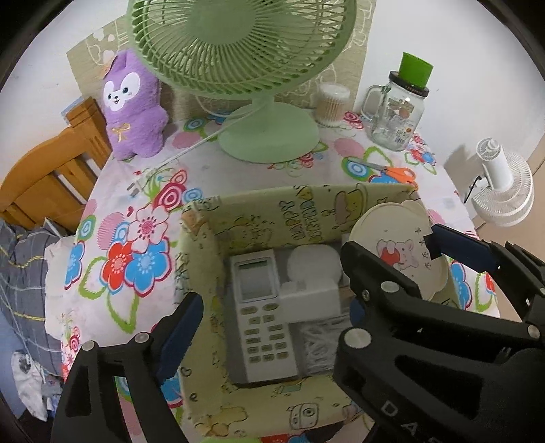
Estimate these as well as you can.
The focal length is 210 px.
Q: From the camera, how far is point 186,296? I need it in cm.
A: 10.2 cm.
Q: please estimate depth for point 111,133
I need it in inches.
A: 10.0 in.
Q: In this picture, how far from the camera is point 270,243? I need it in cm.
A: 19.8 cm.
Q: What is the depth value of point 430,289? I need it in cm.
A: 10.7 cm.
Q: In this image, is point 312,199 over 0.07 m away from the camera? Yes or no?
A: Yes.
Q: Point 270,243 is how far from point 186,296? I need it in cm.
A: 10.8 cm.
